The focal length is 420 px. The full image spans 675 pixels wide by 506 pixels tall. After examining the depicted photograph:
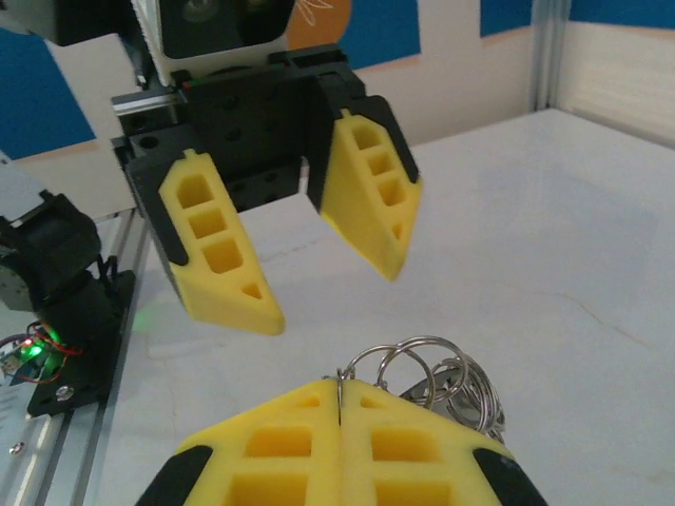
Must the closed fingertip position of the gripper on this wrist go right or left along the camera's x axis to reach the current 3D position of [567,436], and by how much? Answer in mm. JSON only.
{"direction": "right", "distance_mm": 151}

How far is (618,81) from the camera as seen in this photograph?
0.623 meters

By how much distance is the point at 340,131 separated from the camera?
0.156 metres

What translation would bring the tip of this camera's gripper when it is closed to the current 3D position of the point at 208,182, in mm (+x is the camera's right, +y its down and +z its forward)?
(-43, -56, 40)

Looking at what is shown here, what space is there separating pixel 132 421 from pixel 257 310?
11.31 inches

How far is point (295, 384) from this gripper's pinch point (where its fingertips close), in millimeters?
267

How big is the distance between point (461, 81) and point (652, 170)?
1.127 feet

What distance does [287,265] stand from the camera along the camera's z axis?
485mm

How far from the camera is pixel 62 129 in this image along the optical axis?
1.989ft

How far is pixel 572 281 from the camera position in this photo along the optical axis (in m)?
0.380

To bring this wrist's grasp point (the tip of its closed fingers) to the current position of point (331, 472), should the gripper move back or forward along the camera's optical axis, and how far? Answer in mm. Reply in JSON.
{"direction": "back", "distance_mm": 36}

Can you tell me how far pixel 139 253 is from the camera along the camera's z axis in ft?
1.880

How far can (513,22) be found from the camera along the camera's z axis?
696 millimetres

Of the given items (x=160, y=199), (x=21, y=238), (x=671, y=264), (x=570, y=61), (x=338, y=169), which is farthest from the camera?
(x=570, y=61)

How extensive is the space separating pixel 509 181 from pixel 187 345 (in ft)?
1.451

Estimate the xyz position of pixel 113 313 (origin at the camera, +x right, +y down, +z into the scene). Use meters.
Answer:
(-0.237, 0.065, 0.439)

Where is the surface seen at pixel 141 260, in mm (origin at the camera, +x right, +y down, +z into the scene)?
(-261, 11, 556)

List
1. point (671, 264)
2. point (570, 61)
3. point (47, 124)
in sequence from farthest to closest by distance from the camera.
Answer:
point (570, 61) → point (47, 124) → point (671, 264)

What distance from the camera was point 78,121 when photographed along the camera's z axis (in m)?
0.606

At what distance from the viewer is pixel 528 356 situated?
32.3 cm

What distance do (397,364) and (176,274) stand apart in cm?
25.3

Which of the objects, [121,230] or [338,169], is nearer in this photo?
[338,169]

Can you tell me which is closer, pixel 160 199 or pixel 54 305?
pixel 160 199

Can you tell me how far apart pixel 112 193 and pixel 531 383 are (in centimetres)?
66.1

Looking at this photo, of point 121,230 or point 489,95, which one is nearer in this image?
point 121,230

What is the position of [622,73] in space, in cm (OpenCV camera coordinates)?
(42.8, -26.8, 61.2)

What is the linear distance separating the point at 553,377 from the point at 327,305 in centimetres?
20.6
